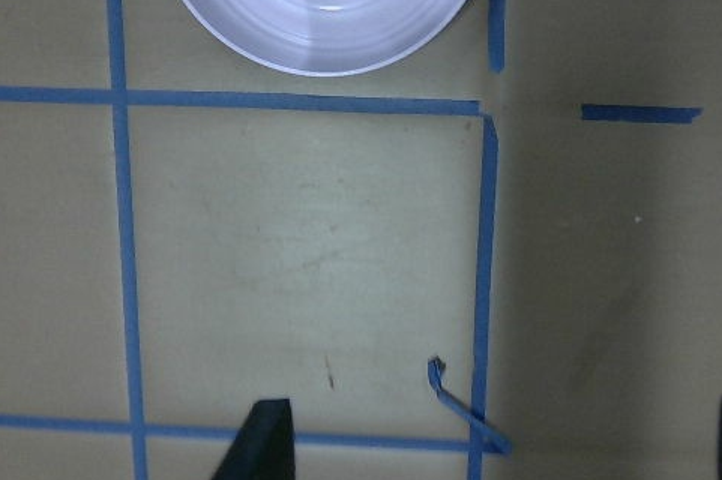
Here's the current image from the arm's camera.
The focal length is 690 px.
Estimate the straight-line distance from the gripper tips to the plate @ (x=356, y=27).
30.6 cm.

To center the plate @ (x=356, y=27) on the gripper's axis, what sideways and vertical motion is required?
7.3 cm left, then 10.6 cm up.

